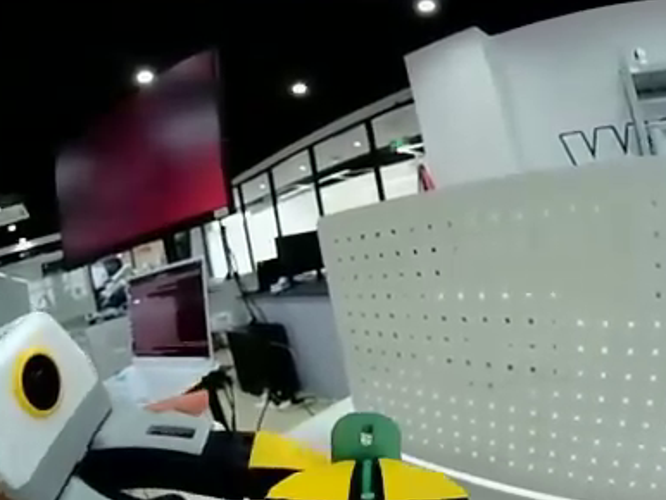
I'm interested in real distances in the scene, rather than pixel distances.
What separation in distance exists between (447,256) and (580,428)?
234 millimetres

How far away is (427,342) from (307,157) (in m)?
4.756

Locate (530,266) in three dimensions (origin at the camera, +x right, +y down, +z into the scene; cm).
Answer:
(18.2, 1.2, 30.3)

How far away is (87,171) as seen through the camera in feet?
2.454

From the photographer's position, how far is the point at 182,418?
14.8 centimetres

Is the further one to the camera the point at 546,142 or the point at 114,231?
the point at 546,142

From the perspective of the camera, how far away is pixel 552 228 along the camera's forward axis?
0.925ft

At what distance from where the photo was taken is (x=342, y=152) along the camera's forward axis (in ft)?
14.709

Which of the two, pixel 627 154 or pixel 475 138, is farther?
pixel 475 138

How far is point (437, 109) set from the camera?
2.660m

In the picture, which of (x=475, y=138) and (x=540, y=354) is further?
(x=475, y=138)

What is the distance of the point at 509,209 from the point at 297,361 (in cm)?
246.2

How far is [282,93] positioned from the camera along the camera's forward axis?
13.106 feet

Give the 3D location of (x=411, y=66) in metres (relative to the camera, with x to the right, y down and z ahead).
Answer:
(0.621, -1.574, 2.764)

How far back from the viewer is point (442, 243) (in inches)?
14.75

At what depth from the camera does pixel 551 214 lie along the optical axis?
0.281m

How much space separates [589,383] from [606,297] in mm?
88
